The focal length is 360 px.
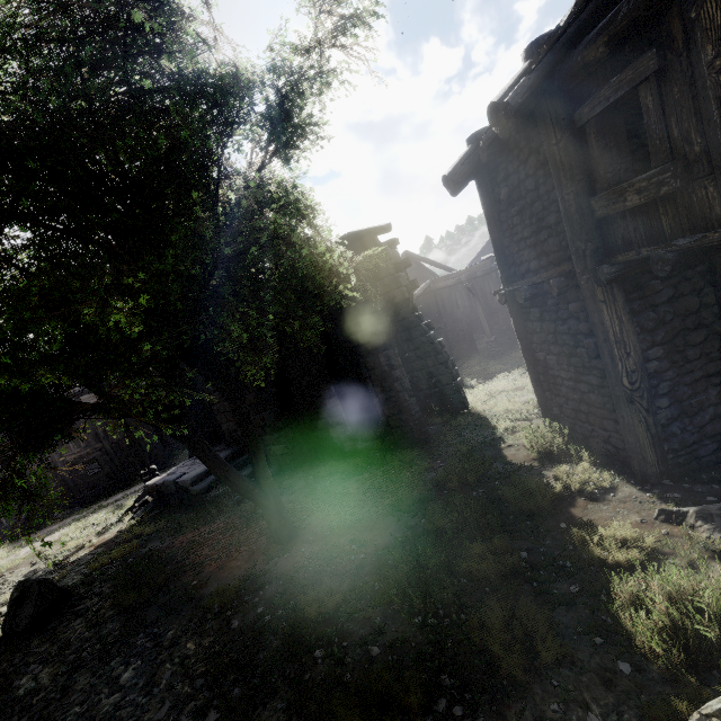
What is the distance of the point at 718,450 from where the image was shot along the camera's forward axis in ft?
19.4

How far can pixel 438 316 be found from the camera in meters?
25.1

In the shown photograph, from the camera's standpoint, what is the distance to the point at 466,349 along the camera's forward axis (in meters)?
24.5

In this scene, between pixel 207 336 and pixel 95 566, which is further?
pixel 95 566

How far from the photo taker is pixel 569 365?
23.6ft

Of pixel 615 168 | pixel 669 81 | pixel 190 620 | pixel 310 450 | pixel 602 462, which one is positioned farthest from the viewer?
pixel 310 450

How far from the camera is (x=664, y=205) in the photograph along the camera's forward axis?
445 centimetres

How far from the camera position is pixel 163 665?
5.50 m

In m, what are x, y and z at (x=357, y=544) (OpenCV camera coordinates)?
(-0.05, 3.55, 6.96)

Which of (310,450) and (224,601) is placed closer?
(224,601)

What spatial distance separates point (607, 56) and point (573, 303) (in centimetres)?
344

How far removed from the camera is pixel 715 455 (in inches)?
233

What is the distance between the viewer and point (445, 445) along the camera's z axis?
1068 centimetres

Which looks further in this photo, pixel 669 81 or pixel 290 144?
pixel 290 144

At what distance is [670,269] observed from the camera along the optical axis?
176 inches

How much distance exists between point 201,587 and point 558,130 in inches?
404

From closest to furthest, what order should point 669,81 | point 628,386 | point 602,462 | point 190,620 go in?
point 669,81, point 628,386, point 190,620, point 602,462

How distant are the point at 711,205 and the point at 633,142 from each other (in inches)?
217

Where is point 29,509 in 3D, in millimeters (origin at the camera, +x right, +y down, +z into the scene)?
(-4941, 2230, 5387)

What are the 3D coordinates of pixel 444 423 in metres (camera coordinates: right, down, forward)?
(2.90, 2.16, 12.44)

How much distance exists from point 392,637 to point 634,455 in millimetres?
4815

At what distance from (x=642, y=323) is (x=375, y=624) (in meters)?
6.10

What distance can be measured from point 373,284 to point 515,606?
8158 millimetres
